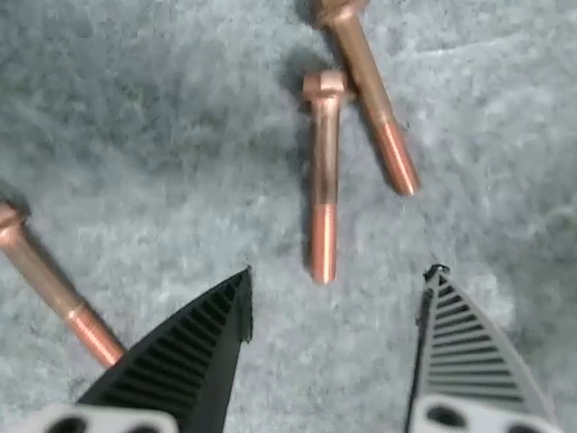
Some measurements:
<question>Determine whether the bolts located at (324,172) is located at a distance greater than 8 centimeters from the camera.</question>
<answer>Yes.</answer>
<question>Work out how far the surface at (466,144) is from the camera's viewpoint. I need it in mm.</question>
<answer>Roughly 166 millimeters.</answer>
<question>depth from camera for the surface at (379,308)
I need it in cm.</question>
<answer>Roughly 17.4 centimeters.</answer>
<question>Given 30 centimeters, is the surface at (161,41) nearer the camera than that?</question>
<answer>Yes.</answer>
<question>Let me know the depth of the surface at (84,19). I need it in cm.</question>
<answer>Roughly 15.5 centimeters.</answer>
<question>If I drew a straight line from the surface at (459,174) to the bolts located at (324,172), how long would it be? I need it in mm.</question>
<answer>Roughly 52 millimeters.</answer>
